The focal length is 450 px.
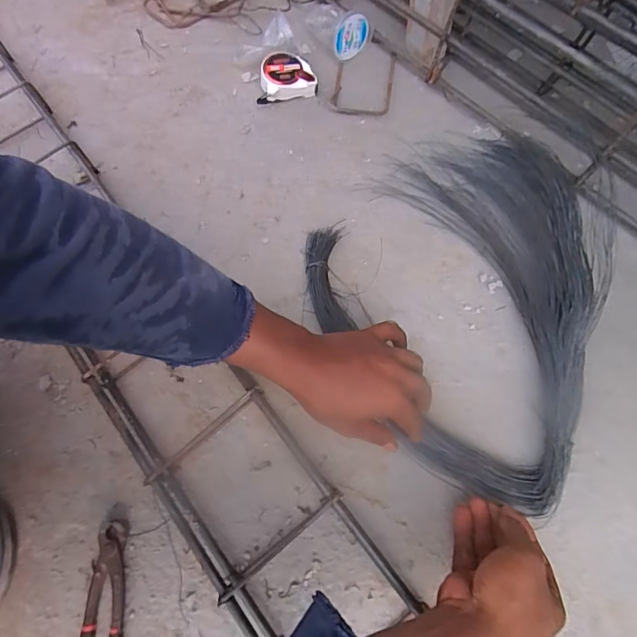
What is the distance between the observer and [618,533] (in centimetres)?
50.2

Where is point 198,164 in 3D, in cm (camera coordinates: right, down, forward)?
(-17.2, -22.0, 61.2)

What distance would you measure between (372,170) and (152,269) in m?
0.386

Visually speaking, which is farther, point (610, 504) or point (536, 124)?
point (536, 124)

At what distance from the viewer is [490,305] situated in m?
0.565

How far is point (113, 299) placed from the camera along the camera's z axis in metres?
0.301

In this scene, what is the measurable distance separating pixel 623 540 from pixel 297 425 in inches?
14.04

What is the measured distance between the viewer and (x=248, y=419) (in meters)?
0.511

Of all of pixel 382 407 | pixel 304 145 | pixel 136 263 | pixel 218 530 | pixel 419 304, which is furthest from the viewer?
pixel 304 145

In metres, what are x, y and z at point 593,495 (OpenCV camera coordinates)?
(0.290, 0.186, 0.508)

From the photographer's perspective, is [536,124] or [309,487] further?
[536,124]

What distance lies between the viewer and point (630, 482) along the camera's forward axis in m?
0.513

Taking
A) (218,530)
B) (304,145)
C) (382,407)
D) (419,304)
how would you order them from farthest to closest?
1. (304,145)
2. (419,304)
3. (218,530)
4. (382,407)

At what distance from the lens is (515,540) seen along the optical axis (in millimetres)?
409

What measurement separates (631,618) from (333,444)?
1.081 ft

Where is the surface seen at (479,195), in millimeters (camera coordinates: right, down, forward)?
(213, -166, 605)

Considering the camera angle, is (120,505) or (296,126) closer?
(120,505)

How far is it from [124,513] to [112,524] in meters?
0.017

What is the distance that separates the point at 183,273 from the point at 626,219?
0.556 metres

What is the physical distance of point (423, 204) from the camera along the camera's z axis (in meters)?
0.599

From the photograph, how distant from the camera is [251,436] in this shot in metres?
0.508

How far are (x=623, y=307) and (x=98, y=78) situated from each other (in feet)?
2.641

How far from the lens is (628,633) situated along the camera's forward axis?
476mm
